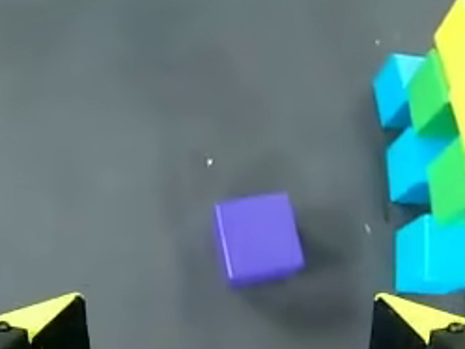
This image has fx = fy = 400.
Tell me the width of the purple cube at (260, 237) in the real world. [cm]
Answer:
about 3.0 cm
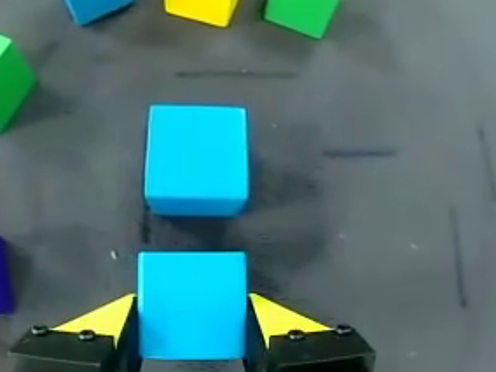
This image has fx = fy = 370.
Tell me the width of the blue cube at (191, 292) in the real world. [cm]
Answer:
about 2.8 cm
